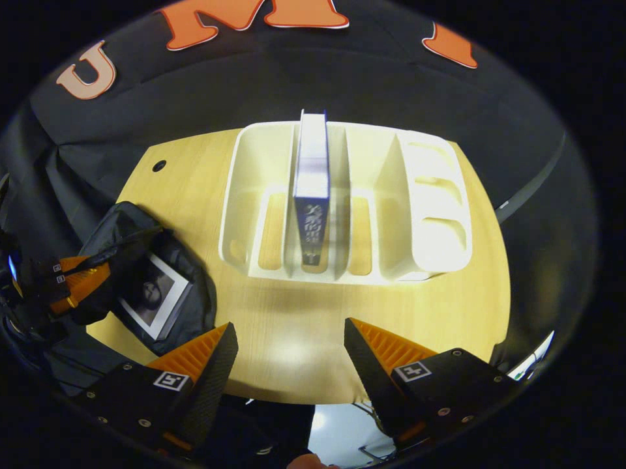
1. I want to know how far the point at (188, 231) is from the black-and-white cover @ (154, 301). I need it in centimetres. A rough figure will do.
It comes to 19 centimetres.
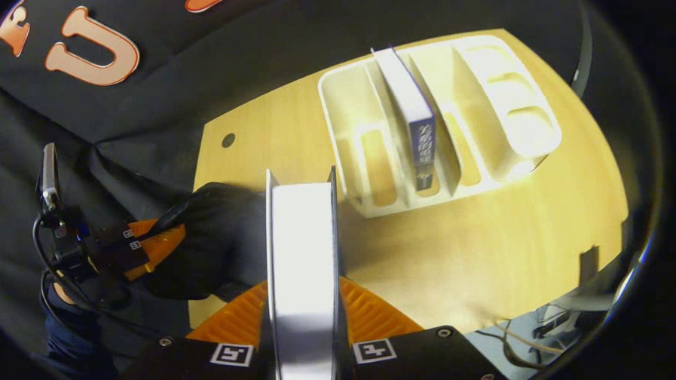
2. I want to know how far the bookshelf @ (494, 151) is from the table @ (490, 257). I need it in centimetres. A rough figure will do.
It comes to 21 centimetres.
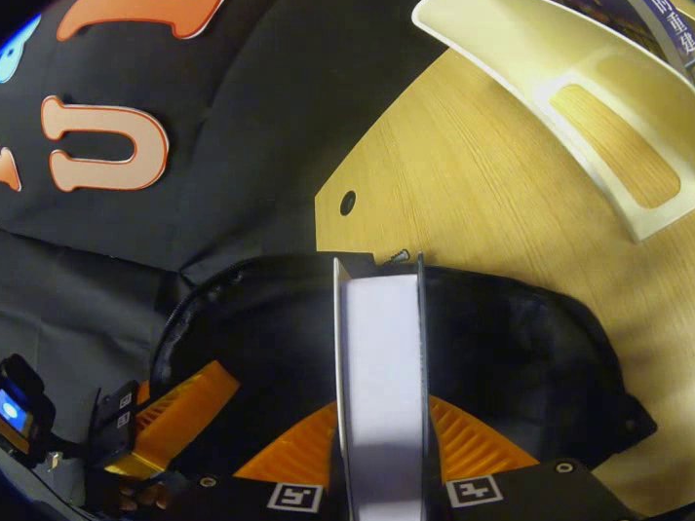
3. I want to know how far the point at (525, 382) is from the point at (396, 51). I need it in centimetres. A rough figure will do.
It comes to 56 centimetres.
